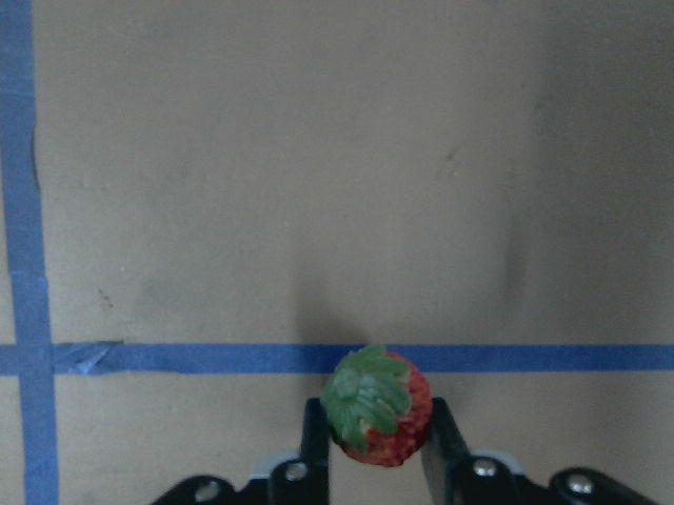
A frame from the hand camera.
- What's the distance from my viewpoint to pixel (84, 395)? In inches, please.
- 5.9 in
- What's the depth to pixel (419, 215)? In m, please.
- 0.154 m
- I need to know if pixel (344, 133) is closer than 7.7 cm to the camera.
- nope
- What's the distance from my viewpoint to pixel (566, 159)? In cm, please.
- 15.6 cm
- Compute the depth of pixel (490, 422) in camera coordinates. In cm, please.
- 17.0 cm
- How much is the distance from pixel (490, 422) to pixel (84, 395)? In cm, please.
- 13.3 cm
